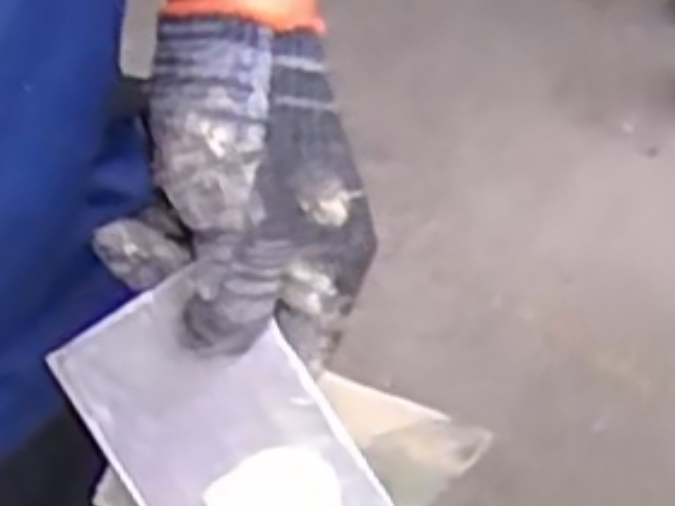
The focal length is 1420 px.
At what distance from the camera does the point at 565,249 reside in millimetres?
1997

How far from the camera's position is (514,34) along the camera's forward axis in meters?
2.403

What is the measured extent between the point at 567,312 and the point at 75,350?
4.740ft

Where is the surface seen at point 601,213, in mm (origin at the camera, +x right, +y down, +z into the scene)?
(384, -58, 2049)

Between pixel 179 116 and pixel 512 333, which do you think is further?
pixel 512 333

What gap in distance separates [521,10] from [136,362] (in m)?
2.041

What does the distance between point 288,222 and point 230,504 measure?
0.341 feet

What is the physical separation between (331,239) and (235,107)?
0.055m

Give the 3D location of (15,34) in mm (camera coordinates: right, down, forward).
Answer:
(-85, -58, 391)

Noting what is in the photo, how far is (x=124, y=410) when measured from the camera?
0.494m

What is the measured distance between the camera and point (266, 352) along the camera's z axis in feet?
1.621

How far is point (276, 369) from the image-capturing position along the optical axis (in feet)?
1.620

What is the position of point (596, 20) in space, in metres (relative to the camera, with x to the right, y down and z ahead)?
(0.443, -0.397, 2.423)

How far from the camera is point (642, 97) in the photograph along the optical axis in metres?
2.234

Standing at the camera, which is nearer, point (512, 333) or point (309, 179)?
point (309, 179)

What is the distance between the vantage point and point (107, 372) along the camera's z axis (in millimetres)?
494

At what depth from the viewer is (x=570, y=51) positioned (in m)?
2.357

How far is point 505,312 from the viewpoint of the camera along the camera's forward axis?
1888 mm

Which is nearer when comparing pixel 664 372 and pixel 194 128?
pixel 194 128

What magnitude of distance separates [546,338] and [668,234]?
0.284 m

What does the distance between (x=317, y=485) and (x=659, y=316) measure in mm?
1442
